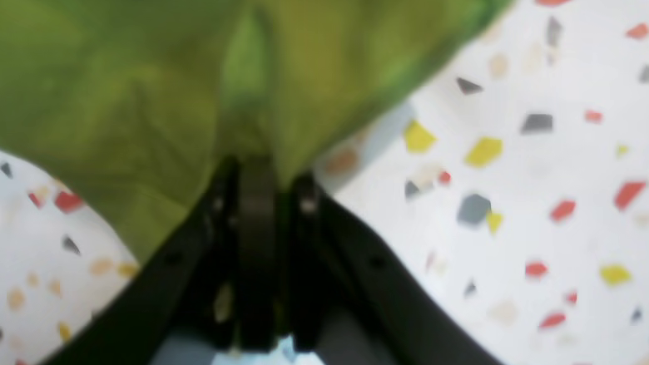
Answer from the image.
Can you tell if the t-shirt located at <73, 51> is more than 30 cm away from the camera? Answer in JSON.
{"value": false}
hey which is further back, the surface at <139, 323> or the surface at <486, 293>
Answer in JSON.
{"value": "surface at <486, 293>"}
What's the camera's distance to the surface at <384, 123> (centimeters)? Answer in JSON.
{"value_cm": 17.8}
what is distance of the surface at <597, 27> to the camera
Measure in centimeters. Answer in JSON.
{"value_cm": 17.8}
What distance separates the surface at <644, 258> from the camera (centimeters)? Answer in JSON.
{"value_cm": 19.1}
please estimate depth for the surface at <590, 91>
Measure in centimeters. Answer in JSON.
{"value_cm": 18.1}
how far the t-shirt located at <73, 51> from the surface at <644, 258>
Measure in centimeters. Answer in JSON.
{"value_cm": 22.3}
How far does the camera sit from the surface at <165, 285> (centimeters)? Answer in JSON.
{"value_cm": 7.4}
